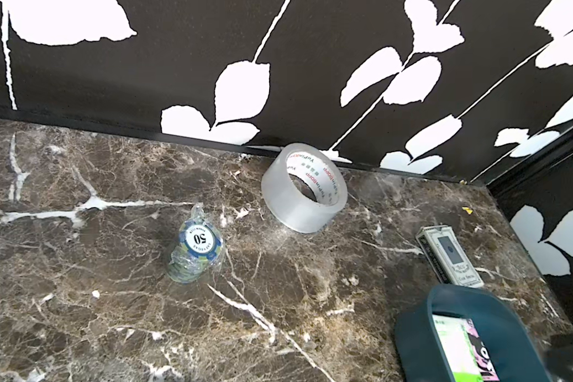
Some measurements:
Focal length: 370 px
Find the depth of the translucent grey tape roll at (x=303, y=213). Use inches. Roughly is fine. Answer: About 17 in
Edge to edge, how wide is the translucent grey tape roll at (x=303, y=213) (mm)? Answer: About 93 mm
